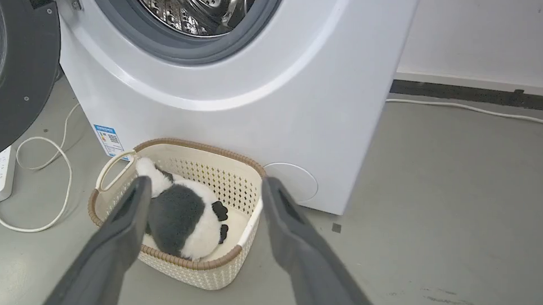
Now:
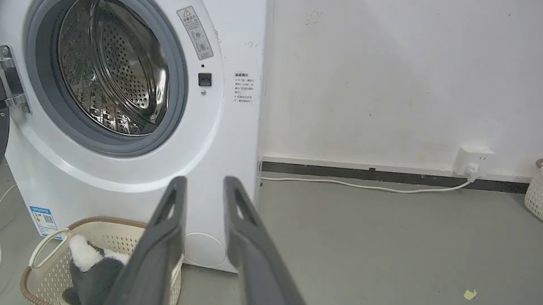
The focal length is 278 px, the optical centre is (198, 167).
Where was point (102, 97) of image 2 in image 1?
out of view
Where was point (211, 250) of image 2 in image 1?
[299, 183]
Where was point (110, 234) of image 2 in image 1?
[178, 158]
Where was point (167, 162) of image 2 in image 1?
[250, 72]
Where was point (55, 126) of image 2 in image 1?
[111, 25]
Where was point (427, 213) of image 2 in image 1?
out of view
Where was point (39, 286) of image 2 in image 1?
[108, 209]
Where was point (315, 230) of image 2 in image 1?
[429, 167]
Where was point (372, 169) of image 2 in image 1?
[519, 91]
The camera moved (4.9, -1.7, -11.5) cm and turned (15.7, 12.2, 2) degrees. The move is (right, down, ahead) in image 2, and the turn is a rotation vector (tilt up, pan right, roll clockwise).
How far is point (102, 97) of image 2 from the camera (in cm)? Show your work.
In image 1: out of view, so can't triangulate
Estimated depth ≈ 76.6 cm
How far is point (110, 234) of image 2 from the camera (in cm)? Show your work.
In image 1: (178, 158)
Lens distortion: small
Corrected for the turn = (178, 158) rotated by (-15.7, -12.2, -2) degrees = (116, 239)
Shift in x = 116 - 110 = 6 px, too small to triangulate
Estimated depth ≈ 68.1 cm
